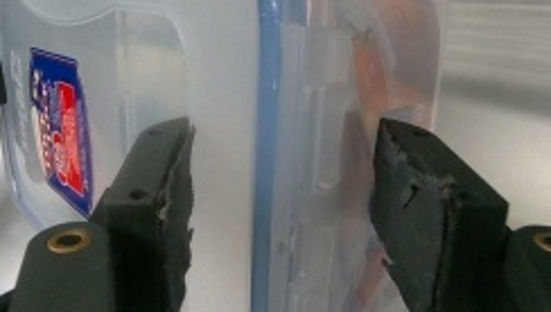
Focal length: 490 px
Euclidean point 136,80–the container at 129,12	1.7 cm
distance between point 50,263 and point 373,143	6.7 cm
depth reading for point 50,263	6.0 cm
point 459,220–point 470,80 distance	16.4 cm
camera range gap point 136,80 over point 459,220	5.1 cm
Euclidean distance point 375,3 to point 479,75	13.7 cm
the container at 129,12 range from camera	11.5 cm
